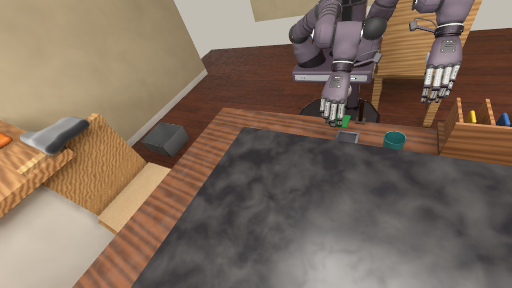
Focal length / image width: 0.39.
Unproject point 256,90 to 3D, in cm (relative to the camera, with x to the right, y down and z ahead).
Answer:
(0.6, -68.9, 271.2)

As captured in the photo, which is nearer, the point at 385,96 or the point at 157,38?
the point at 385,96

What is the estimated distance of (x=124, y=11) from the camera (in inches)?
89.89

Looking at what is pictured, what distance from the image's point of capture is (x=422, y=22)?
46.32 inches

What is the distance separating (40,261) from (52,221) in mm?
202

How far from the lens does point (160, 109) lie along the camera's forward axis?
9.337ft

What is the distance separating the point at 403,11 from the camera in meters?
1.179

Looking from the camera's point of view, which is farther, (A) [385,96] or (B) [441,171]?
(A) [385,96]

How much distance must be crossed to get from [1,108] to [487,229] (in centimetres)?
270.4

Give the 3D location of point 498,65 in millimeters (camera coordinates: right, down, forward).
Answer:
(2185, -707, 1898)

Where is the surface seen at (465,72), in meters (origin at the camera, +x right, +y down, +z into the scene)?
(1.937, -0.661, 1.947)

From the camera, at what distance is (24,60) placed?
5.641 ft

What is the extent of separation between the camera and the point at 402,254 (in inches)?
10.09

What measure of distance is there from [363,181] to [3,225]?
1.448 m

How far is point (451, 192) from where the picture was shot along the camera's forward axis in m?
0.289

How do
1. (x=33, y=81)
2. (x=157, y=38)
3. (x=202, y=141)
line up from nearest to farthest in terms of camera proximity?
(x=202, y=141), (x=33, y=81), (x=157, y=38)

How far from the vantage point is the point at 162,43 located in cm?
271.6

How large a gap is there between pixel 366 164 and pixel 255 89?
2.503m

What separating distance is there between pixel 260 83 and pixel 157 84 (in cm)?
134.7

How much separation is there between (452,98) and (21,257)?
119.10 inches

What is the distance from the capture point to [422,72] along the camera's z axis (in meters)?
1.354

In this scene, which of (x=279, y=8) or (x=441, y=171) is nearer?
(x=441, y=171)

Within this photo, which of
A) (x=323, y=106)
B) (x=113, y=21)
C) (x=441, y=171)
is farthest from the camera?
(x=113, y=21)
